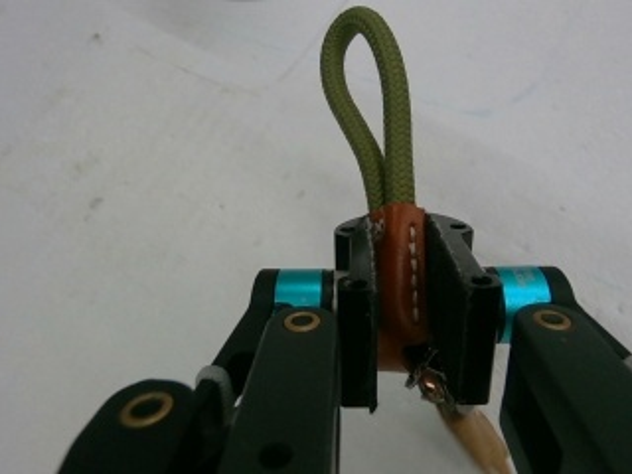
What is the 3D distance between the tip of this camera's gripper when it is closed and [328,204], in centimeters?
10.7

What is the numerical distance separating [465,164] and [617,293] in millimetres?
85

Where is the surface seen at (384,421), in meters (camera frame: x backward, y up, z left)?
(-0.170, -0.074, -0.028)

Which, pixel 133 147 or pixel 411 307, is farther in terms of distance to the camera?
pixel 133 147

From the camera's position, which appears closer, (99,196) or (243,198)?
(243,198)

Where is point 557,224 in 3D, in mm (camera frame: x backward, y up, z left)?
(-178, 6, -106)

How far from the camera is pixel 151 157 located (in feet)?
0.862

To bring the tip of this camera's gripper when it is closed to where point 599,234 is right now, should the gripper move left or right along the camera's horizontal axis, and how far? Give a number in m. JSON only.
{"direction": "right", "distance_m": 0.101}

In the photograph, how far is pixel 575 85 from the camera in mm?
199

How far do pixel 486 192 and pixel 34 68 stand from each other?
0.334 metres

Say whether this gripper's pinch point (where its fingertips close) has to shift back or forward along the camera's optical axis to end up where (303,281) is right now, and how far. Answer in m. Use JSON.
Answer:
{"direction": "back", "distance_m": 0.023}

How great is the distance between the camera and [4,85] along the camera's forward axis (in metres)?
0.335

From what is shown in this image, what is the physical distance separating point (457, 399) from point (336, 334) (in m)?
0.032

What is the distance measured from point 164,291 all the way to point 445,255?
0.570 feet

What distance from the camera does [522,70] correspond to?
21.1 cm

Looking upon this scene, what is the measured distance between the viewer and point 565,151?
0.618ft

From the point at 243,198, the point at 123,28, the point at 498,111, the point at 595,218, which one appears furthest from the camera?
the point at 123,28

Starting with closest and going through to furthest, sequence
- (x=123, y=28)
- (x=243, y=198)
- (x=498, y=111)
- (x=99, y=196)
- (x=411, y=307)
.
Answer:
(x=411, y=307) < (x=498, y=111) < (x=243, y=198) < (x=99, y=196) < (x=123, y=28)

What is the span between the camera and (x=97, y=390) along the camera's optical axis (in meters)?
0.214

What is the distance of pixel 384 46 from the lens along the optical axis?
0.112 m

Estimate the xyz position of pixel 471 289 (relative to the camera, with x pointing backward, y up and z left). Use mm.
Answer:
(-73, -9, -27)

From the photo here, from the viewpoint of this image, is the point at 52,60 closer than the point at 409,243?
No

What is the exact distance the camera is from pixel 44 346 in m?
0.233

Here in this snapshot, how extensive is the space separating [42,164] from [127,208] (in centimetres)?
8.1

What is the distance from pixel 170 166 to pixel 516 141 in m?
0.188

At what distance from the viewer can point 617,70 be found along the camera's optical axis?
0.195 metres

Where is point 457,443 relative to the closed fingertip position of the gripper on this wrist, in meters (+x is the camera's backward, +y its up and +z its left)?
(-0.048, -0.073, -0.035)
